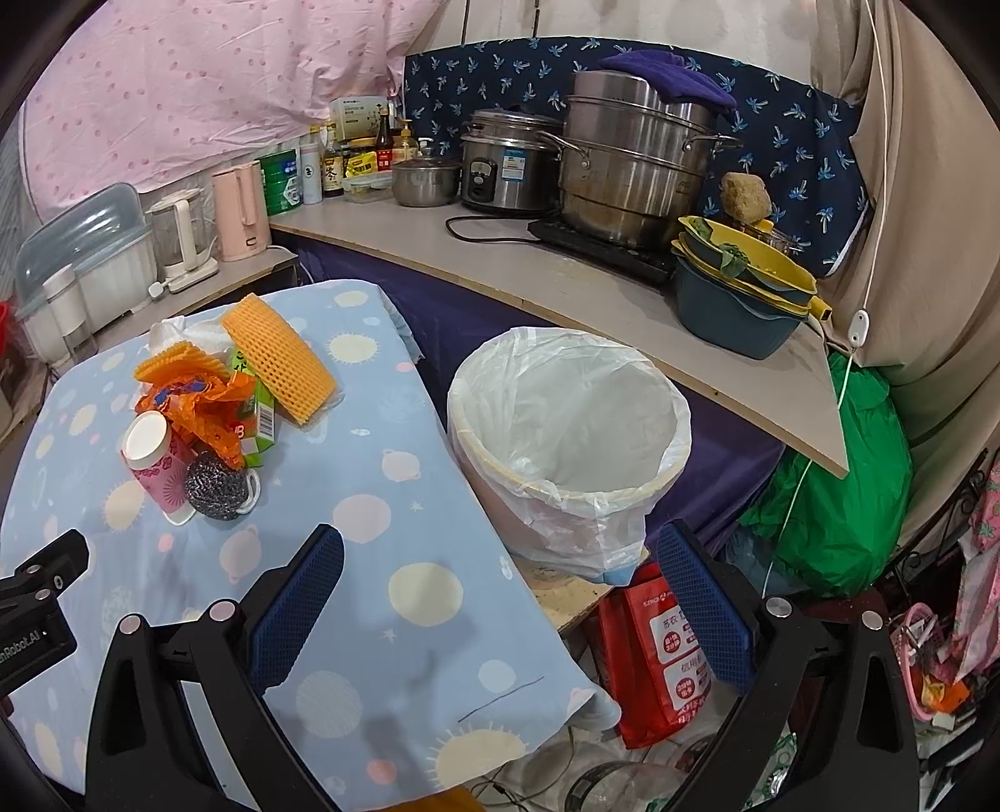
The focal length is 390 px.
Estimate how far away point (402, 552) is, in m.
0.279
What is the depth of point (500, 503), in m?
0.323
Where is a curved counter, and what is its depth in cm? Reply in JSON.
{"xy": [563, 282], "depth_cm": 56.8}
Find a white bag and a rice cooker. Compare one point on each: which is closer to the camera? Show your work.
White bag: pixel (569, 438), depth ≈ 54.0 cm
Rice cooker: pixel (507, 166), depth ≈ 71.7 cm
Comparison: 54.0 < 71.7
Closer: white bag
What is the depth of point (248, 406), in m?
0.296
